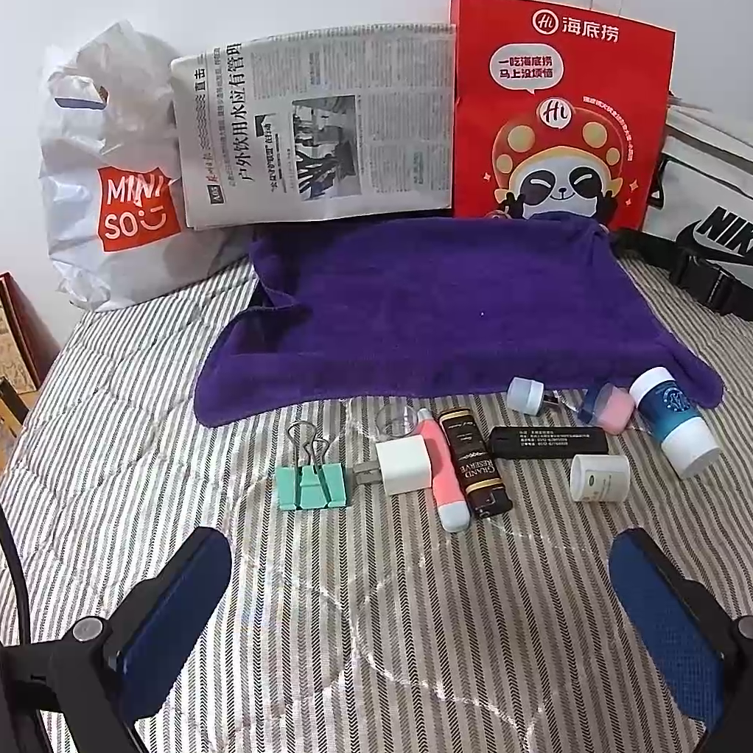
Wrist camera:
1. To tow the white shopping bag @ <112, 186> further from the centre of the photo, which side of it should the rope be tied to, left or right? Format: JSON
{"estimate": "left"}
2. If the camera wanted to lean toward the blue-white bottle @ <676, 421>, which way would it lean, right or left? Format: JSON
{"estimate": "right"}
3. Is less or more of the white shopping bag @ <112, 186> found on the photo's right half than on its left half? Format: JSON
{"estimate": "less"}
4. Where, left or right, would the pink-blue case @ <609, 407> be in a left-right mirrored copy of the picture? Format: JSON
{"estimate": "left"}
